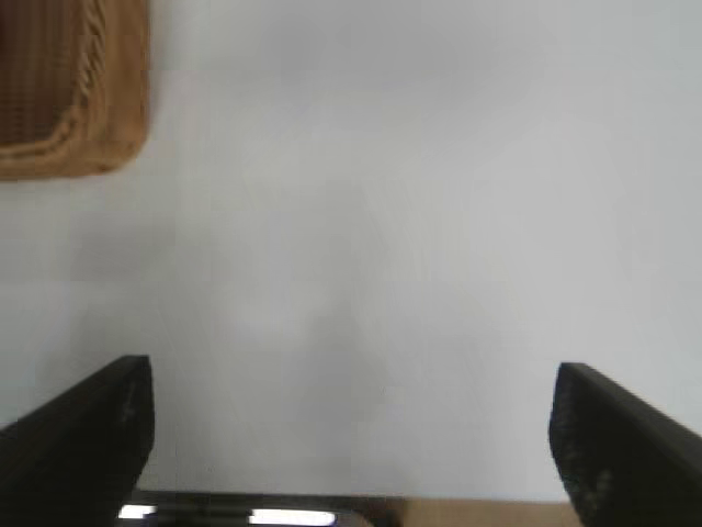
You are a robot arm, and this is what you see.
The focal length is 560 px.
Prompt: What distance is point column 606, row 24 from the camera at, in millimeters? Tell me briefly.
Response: Along the camera's viewing axis, point column 606, row 24 is 346 mm out.

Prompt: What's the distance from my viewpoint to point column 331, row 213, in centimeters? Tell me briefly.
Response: The camera is separated from point column 331, row 213 by 33.9 cm.

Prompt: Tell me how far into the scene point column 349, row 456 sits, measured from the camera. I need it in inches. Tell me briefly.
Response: The camera is separated from point column 349, row 456 by 12.5 in.

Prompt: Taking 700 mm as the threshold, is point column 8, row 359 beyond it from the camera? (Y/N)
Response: N

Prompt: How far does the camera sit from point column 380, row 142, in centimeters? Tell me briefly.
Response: In this image, the depth of point column 380, row 142 is roughly 34.3 cm.

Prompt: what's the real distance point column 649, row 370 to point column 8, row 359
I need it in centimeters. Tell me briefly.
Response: Point column 8, row 359 lies at a distance from point column 649, row 370 of about 36.8 cm.

